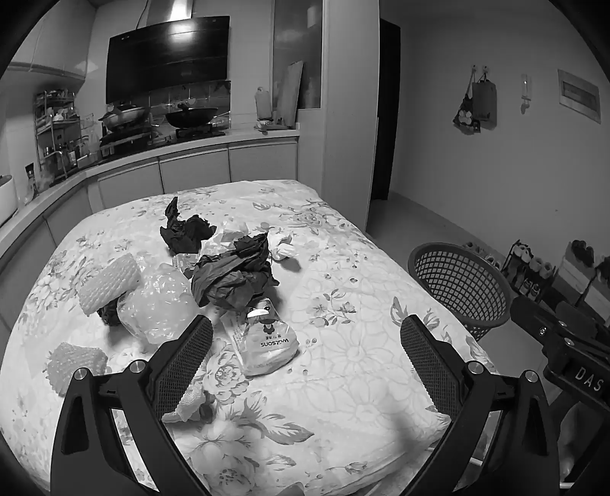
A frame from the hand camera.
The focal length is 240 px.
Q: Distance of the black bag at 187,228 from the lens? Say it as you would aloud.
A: thirty centimetres
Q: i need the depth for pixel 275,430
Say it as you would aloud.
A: thirteen centimetres
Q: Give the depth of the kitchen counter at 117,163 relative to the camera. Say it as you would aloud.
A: eighty-one centimetres
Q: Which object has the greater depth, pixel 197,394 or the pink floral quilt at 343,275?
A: the pink floral quilt at 343,275
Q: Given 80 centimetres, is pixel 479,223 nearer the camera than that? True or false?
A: false
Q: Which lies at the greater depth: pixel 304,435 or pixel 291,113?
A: pixel 291,113
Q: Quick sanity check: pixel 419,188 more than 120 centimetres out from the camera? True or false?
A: true
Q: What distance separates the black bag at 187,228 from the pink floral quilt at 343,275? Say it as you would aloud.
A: twenty-two centimetres
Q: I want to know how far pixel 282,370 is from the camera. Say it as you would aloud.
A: eighteen centimetres
